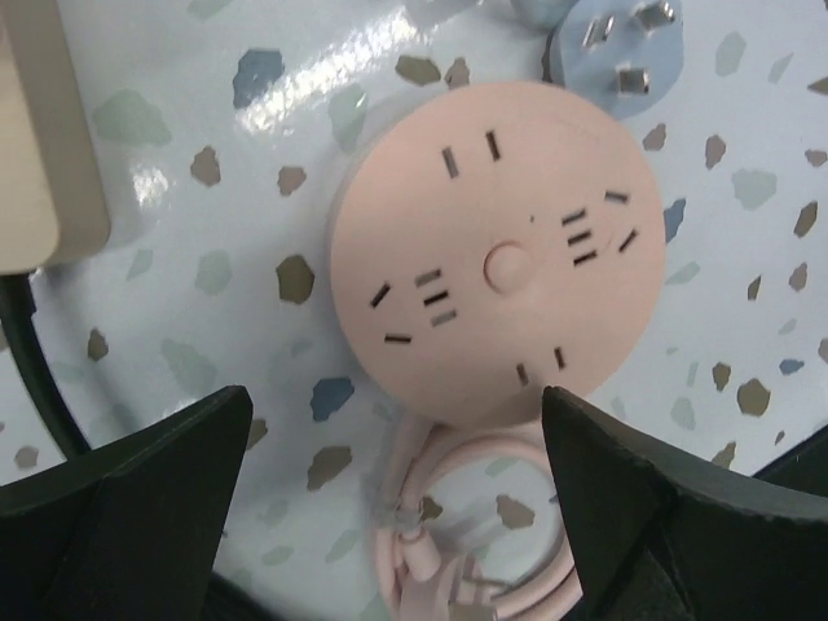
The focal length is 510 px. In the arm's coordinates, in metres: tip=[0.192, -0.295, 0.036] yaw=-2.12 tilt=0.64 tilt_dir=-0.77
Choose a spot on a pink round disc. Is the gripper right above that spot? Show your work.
Pink round disc: at (497, 251)
Spot straight below the gripper: (394, 397)
Error right in the image ~ 0.028 m
Error up in the image ~ 0.043 m
Image right, in the arm's axes = (cos(yaw), sin(yaw)) = (cos(-2.12), sin(-2.12)) = (-0.522, -0.853)
Image up, in the arm's axes = (-sin(yaw), cos(yaw)) = (0.853, -0.522)
Move = error right * image right + error up * image up = 0.028 * (-0.522, -0.853) + 0.043 * (0.853, -0.522) = (0.022, -0.046) m
New position = tip + move = (0.192, -0.295) + (0.022, -0.046) = (0.214, -0.341) m
Distance to move = sqrt(0.022**2 + (-0.046)**2) = 0.051 m
Lined up (within 0.02 m)? 0.051 >= 0.02, so no
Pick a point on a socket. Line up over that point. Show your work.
Socket: at (27, 142)
Spot straight below the gripper: (394, 397)
Error right in the image ~ -0.085 m
Error up in the image ~ 0.069 m
Image right, in the arm's axes = (cos(yaw), sin(yaw)) = (cos(-2.12), sin(-2.12)) = (-0.522, -0.853)
Image up, in the arm's axes = (-sin(yaw), cos(yaw)) = (0.853, -0.522)
Move = error right * image right + error up * image up = -0.085 * (-0.522, -0.853) + 0.069 * (0.853, -0.522) = (0.103, 0.036) m
New position = tip + move = (0.192, -0.295) + (0.103, 0.036) = (0.295, -0.259) m
Distance to move = sqrt(0.103**2 + 0.036**2) = 0.109 m
Lined up already (within 0.02 m)? 0.109 >= 0.02, so no
